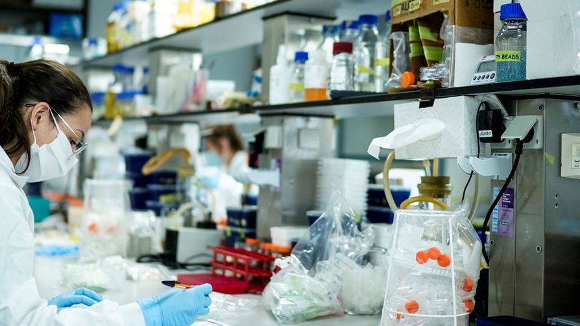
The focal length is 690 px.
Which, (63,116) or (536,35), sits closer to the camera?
(536,35)

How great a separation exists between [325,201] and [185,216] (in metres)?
1.01

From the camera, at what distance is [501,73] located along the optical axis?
160 cm

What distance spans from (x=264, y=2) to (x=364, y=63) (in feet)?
2.35

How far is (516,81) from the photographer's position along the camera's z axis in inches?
59.8

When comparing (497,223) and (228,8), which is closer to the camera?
(497,223)

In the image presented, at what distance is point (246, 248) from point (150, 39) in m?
1.42

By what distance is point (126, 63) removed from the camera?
459cm

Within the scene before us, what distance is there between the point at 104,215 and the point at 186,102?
723 millimetres

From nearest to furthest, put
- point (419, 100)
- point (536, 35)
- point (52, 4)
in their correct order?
point (536, 35) → point (419, 100) → point (52, 4)

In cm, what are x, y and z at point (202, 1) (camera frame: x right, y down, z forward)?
(-44, -81, 346)

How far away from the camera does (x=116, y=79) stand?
449 centimetres

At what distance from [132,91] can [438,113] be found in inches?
103

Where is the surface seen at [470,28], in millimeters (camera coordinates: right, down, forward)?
(468, -349, 1776)

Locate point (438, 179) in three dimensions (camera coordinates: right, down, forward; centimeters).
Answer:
(44, 5, 204)

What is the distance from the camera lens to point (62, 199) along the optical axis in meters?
4.88

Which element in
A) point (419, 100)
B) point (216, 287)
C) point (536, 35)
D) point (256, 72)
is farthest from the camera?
point (256, 72)

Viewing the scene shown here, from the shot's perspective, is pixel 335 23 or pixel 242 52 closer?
pixel 335 23

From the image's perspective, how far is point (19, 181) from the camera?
1821 millimetres

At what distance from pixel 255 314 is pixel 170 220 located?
4.59ft

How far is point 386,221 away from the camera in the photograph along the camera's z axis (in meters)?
2.66

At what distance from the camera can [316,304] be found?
6.41 ft

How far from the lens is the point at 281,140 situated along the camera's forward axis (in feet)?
8.78
